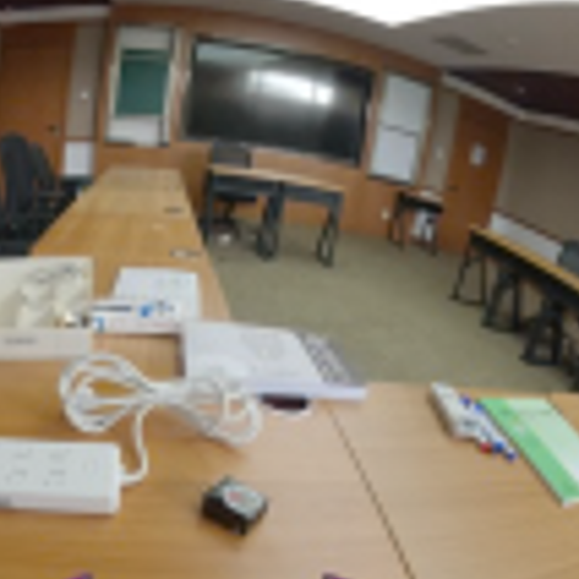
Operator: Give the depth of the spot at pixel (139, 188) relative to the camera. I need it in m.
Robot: 2.37 m.
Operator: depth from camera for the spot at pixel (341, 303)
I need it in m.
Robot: 3.56 m.
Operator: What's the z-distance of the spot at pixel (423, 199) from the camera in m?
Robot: 6.33 m.
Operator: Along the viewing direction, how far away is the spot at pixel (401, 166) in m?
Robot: 6.36 m.
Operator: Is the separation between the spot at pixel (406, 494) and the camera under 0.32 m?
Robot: Nope.
